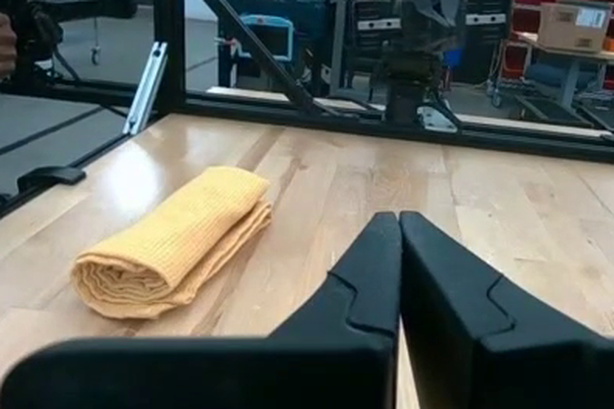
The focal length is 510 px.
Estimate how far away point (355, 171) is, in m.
0.621
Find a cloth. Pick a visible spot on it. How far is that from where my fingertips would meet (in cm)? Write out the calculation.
Where the fingertips would meet: pixel (400, 232), depth ≈ 10.9 cm
Cloth: pixel (141, 273), depth ≈ 34.1 cm
Ahead = object depth - fingertip depth = 34.1 - 10.9 = 23.2 cm
Right of the fingertips ≈ -15.3 cm
Down from the fingertips ≈ 6.8 cm
Distance = √(ahead² + right² + down²) = √(23.2² + (-15.3)² + 6.8²) = 28.6 cm
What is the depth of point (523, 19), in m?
3.396
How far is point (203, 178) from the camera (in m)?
0.464
